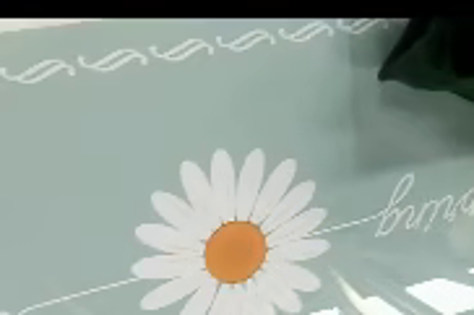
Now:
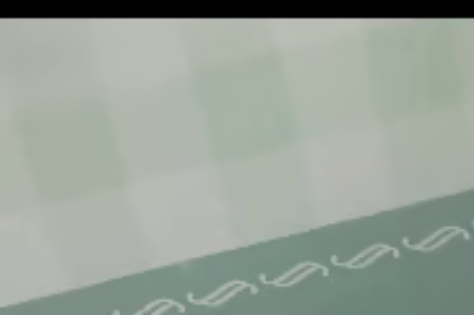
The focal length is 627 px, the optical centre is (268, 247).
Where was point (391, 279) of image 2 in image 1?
[323, 57]
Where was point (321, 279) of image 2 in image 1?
[267, 48]
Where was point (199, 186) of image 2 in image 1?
out of view
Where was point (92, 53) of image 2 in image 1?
out of view
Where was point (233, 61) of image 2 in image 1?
out of view
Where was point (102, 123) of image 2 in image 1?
out of view
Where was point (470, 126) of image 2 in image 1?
out of view
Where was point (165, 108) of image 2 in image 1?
out of view
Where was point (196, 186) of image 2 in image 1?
out of view
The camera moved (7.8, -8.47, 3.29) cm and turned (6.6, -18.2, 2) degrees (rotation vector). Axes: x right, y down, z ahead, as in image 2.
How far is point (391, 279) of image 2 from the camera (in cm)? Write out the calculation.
In image 1: (323, 57)
Lens distortion: small
Without the rotation = (323, 57) rotated by (-6.6, 18.2, -2) degrees = (526, 117)
Parallax in y = 117 - 279 = -162 px
Pixels from centre = 117 - 247 = -130 px
Depth = (focal length * move down - pixels from centre * move ahead) / parallax = (627 * (-8.47) - (-130) * 3.29) / (-162) = (-5310.69 - (-427.7)) / (-162) = -4882.99 / (-162) = 30.1 cm
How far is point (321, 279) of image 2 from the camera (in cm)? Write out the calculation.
In image 1: (267, 48)
Lens distortion: small
Without the rotation = (267, 48) rotated by (-6.6, 18.2, -2) degrees = (464, 114)
Parallax in y = 114 - 279 = -165 px
Pixels from centre = 114 - 247 = -133 px
Depth = (focal length * move down - pixels from centre * move ahead) / parallax = (627 * (-8.47) - (-133) * 3.29) / (-165) = (-5310.69 - (-437.57)) / (-165) = -4873.12 / (-165) = 29.5 cm
